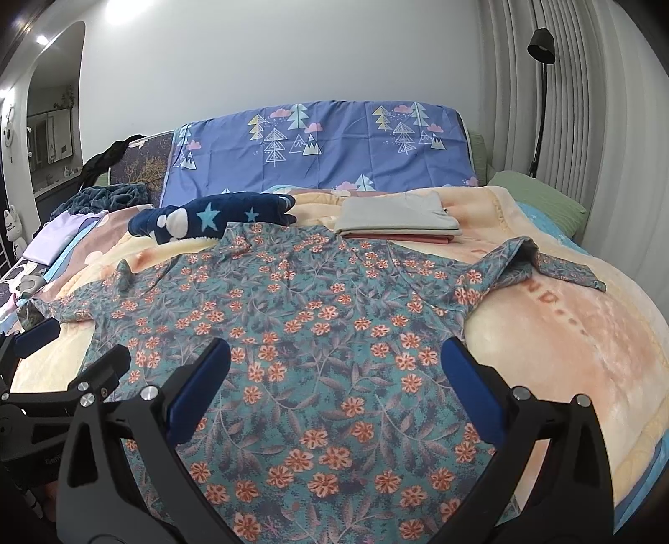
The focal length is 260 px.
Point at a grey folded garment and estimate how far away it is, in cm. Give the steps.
Pixel: (393, 216)
Opposite edges: (341, 213), (448, 213)
Apparent size = 448 - 341 = 107 px
True size ≈ 20.6 cm
Depth = focal length · true size / apparent size = 260 · 20.6 / 107 = 50.1 cm
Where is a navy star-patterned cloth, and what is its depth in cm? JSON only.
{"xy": [208, 216], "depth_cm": 44.2}
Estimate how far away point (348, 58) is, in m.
1.013
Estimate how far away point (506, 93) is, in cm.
95.4
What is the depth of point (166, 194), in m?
1.053
